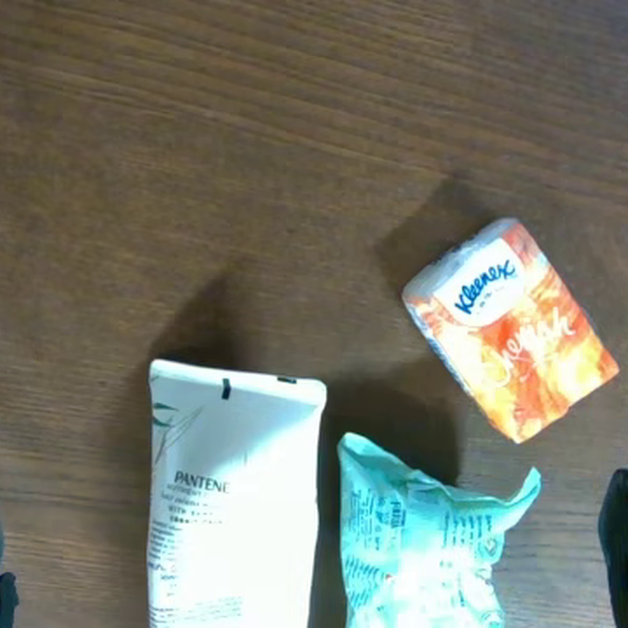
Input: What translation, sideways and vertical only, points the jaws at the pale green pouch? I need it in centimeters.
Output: 5.0 cm to the right, 8.7 cm down
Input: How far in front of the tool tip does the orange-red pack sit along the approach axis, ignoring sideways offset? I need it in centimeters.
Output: 12.3 cm
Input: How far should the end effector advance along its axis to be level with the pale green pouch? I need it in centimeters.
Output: 7.9 cm
